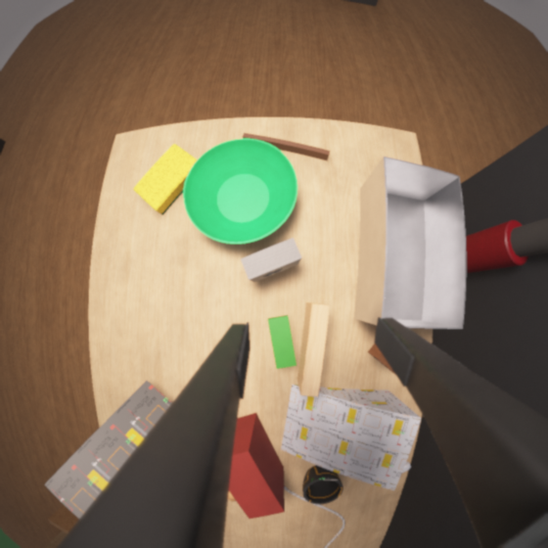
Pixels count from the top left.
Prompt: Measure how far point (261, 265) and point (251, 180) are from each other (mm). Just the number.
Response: 150

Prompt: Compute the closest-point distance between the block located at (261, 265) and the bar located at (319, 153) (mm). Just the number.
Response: 151

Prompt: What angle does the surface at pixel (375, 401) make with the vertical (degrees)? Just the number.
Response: 0

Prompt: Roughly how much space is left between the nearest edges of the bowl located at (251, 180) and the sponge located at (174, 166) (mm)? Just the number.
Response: 13

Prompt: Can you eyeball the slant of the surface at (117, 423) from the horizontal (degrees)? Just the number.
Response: 48

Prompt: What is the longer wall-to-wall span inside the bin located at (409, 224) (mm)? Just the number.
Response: 195

